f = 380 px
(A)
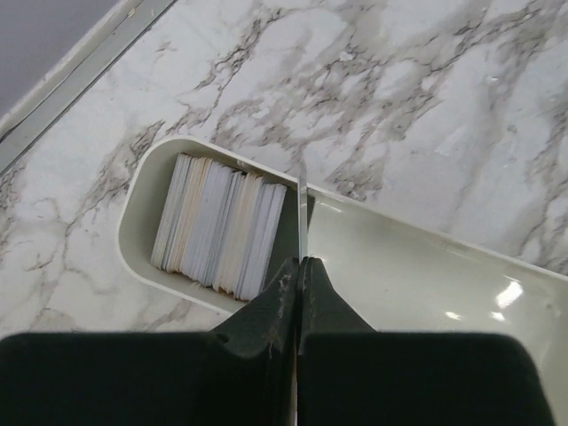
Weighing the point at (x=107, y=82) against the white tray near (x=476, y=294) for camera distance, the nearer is the white tray near (x=476, y=294).
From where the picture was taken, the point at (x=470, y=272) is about 0.297 m away.
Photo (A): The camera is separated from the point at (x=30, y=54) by 0.349 m.
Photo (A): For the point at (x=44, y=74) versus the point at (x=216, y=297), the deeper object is the point at (x=44, y=74).
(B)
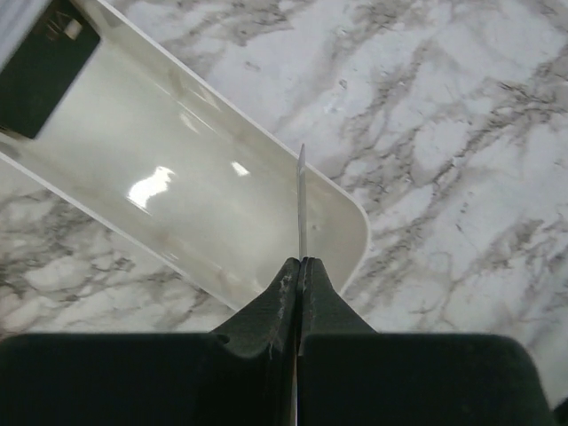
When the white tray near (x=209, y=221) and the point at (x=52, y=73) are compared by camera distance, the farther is the white tray near (x=209, y=221).
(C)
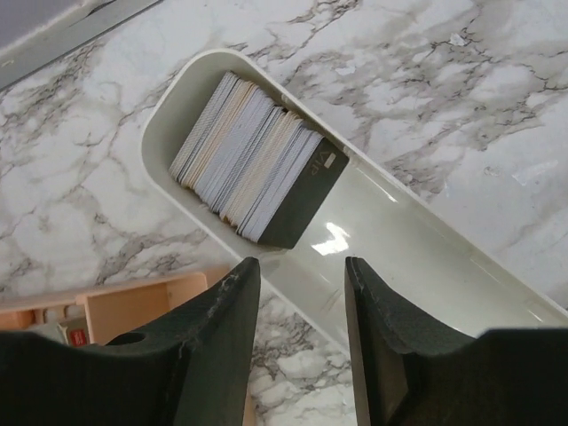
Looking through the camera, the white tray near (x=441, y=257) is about 0.280 m away.
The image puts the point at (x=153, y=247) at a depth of 0.353 m.
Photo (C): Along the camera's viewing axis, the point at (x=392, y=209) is 0.290 m out.
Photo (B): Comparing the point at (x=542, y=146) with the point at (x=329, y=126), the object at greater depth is the point at (x=542, y=146).
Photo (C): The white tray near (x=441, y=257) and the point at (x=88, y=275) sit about 0.314 m from each other.
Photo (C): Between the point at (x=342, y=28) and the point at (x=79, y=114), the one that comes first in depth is the point at (x=342, y=28).
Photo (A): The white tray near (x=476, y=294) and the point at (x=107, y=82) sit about 0.370 m from each other.
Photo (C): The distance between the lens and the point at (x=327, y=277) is 0.306 m.
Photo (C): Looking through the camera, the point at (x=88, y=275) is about 0.373 m away.
